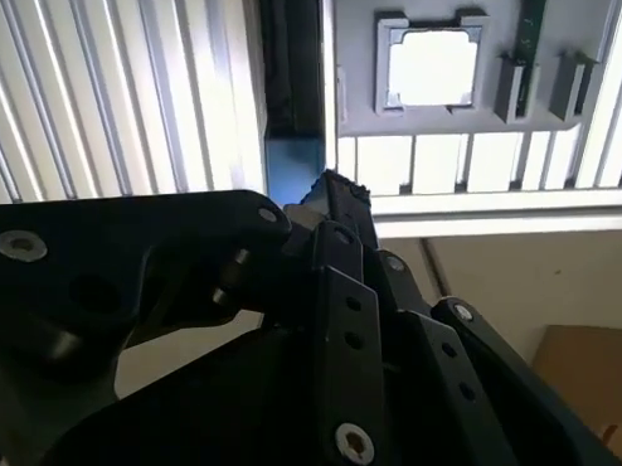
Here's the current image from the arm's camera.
Tell me if the spot at column 312, row 159 is nearer to the camera than 30 centimeters. Answer yes or no. yes
i need the depth for the spot at column 137, row 137
A rough figure will do. Tell me briefly. Maybe 33 centimeters.
distance camera the spot at column 291, row 258
A rough figure will do. Tell me briefly. It's about 10 centimeters away.
Which sits further from the lens, the spot at column 14, row 398 or the spot at column 304, row 106? Tell me briefly. The spot at column 304, row 106, it's more distant.
How far from the camera would you say the spot at column 122, row 335 is? A rough figure will do. Tell me briefly. Roughly 7 centimeters from the viewpoint.
The spot at column 351, row 365 is how far from the camera? A rough figure will do. Tell me briefly. 8 centimeters from the camera.
